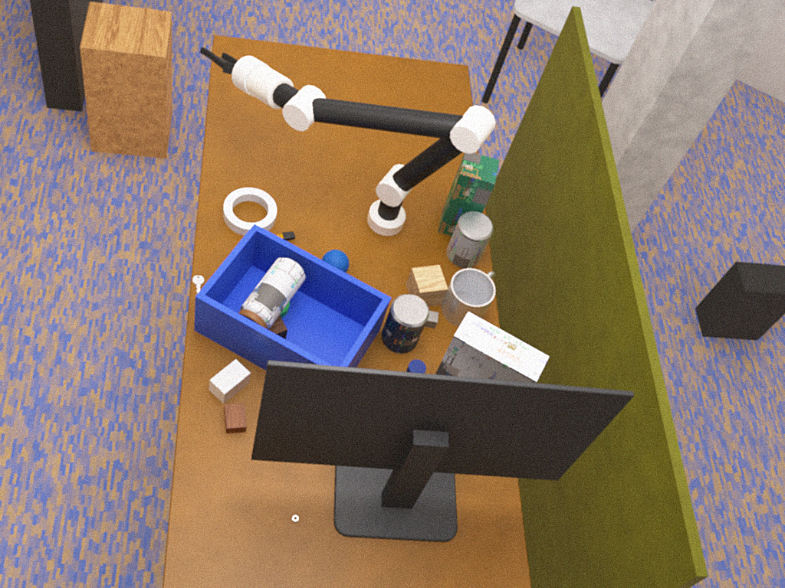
[request] What is the Euclidean distance between the block seen at <234, 418> and the box seen at <468, 190> in feet?
[reply] 2.1 ft
[request] Is the mug seen at <470, 292> nearer the camera than the surface at <502, 4>, or is it the reverse?
[reply] the mug seen at <470, 292>
[request] What's the distance to the box seen at <468, 190> from the camera position in feet?
[reply] 6.2 ft
[request] Looking at this photo, would you say the surface at <122, 178> is nearer to the camera than the surface at <287, 465>? (yes/no)
[reply] no
[request] So how far away from us is the block seen at <234, 418> in this picture in feet?
[reply] 5.4 ft
